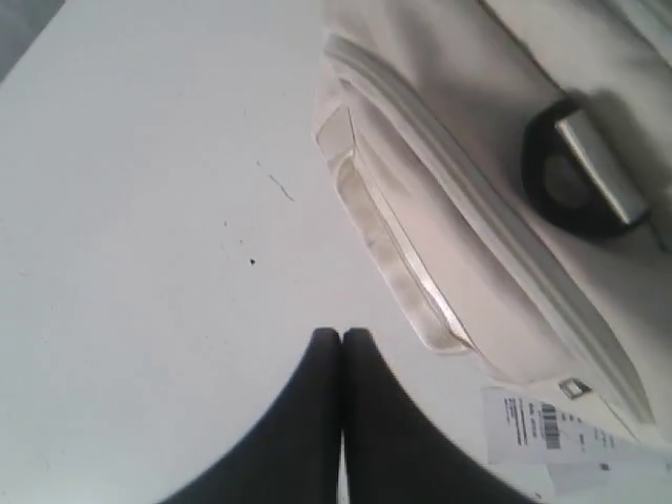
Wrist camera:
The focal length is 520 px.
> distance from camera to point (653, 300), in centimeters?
approx. 16.4 centimeters
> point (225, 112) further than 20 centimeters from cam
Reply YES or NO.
YES
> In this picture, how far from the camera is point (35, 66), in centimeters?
approx. 46.1 centimeters
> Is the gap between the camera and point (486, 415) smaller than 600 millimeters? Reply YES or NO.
YES
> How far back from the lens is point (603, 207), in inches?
approx. 6.2 inches
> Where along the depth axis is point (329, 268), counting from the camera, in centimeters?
approx. 38.3 centimeters
